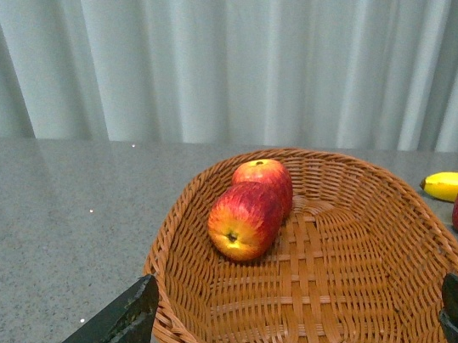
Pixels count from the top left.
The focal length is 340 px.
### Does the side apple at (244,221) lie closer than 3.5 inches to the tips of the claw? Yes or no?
No

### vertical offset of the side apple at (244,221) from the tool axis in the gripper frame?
3.4 inches down

